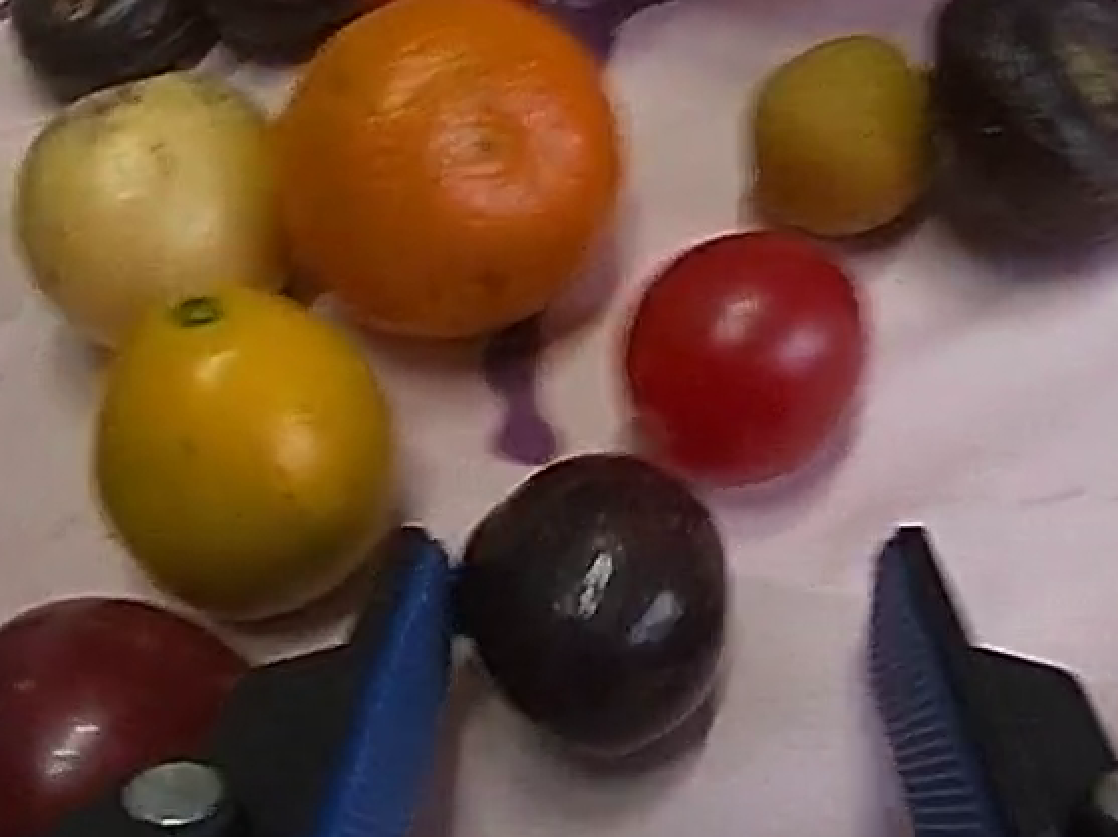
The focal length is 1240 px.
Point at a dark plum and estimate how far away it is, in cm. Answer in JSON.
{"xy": [601, 609], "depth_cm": 11.1}
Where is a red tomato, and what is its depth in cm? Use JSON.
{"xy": [745, 358], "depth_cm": 13.5}
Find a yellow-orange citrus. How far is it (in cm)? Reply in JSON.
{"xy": [243, 448], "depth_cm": 12.4}
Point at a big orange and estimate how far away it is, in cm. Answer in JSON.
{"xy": [450, 167], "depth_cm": 14.5}
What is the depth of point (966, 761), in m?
0.083
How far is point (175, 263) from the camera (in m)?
0.147
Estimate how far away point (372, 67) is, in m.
0.149
